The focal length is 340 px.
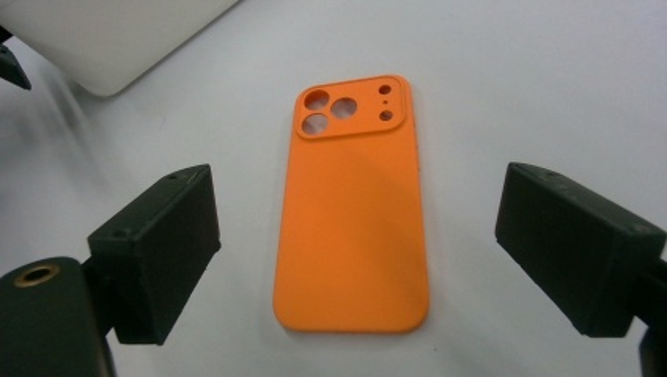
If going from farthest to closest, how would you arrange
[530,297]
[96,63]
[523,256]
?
[96,63]
[530,297]
[523,256]

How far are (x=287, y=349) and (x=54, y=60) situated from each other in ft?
0.88

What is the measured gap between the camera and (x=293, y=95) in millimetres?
244

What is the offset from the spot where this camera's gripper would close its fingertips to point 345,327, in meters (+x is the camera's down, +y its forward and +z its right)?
(0.056, 0.041, -0.003)

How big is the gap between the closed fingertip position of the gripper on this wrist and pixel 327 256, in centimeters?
6.4

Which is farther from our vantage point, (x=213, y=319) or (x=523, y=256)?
(x=213, y=319)

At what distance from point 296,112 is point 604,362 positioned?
0.19m

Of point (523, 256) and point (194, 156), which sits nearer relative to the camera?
point (523, 256)

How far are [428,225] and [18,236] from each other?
0.936 ft

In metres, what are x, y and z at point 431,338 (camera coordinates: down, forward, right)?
(0.067, 0.152, 0.044)

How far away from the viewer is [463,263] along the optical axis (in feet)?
0.54

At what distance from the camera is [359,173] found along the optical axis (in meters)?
0.19

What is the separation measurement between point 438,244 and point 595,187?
8.1 centimetres

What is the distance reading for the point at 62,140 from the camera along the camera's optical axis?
0.933ft

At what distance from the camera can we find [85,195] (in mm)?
248

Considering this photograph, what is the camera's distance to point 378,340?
0.514ft

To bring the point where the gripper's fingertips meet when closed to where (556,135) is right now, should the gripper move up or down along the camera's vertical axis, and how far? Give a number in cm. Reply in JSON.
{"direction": "up", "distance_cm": 3.5}

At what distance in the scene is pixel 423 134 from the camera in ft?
0.67

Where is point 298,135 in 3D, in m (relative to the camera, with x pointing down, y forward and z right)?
(-0.032, 0.209, -0.021)

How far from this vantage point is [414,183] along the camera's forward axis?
6.97 inches

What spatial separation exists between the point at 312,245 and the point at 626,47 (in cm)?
21.3

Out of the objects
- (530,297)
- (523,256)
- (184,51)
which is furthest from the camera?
(184,51)

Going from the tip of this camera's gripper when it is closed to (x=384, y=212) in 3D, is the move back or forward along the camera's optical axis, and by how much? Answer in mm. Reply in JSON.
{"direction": "forward", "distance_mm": 61}

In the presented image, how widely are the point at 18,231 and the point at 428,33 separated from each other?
1.078ft

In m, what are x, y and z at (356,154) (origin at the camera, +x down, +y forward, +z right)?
(-0.019, 0.193, 0.013)

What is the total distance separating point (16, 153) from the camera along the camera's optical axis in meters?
0.29

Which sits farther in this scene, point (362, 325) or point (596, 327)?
point (362, 325)
